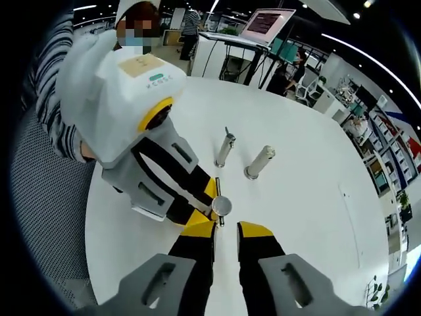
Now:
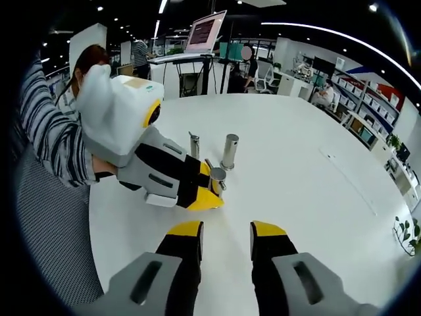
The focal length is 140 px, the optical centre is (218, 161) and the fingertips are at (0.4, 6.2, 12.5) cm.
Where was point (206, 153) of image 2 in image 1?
[234, 158]
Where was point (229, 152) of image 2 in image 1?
[259, 163]
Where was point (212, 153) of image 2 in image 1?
[241, 158]
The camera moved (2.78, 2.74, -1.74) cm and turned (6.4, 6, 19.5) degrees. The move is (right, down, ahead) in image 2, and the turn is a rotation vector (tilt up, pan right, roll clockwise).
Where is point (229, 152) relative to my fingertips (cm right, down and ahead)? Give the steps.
In image 1: (259, 163)
Lens distortion: too large to triangulate
Depth by eye ≈ 22.2 cm
Right of the camera = (x − centre x) × depth ÷ focal length = (229 − 218) × 22.2 ÷ 140 = 1.7 cm
Down from the camera = (y − centre y) × depth ÷ focal length = (152 − 161) × 22.2 ÷ 140 = -1.4 cm
Offset = (right, down, depth) − fingertips = (1.7, -1.4, 22.2) − (0.4, 6.2, 12.5) = (1.3, -7.6, 9.7) cm
Would closing now pinch that exact spot? no
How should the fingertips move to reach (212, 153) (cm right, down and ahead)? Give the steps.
In image 1: (241, 158)
Lens distortion: small
With the camera's turn undone = (241, 158) rotated by (-6.4, -6, -19.5) degrees = (227, 168)
Shift in x = 227 − 212 = 15 px
Pixels from centre = 227 − 218 = 9 px
Depth = (focal length × move right − pixels from centre × move ahead) ÷ shift = (140 × 2.78 − 9 × (-1.74)) ÷ 15 = (389.2 − (-15.66)) ÷ 15 = 404.86 ÷ 15 = 27.0 cm
Right of the camera ≈ -1.1 cm
Down from the camera ≈ -1.4 cm
Offset = (right, down, depth) − fingertips = (-1.1, -1.4, 27.0) − (0.4, 6.2, 12.5) = (-1.5, -7.6, 14.5) cm
Would closing now pinch that exact spot? no
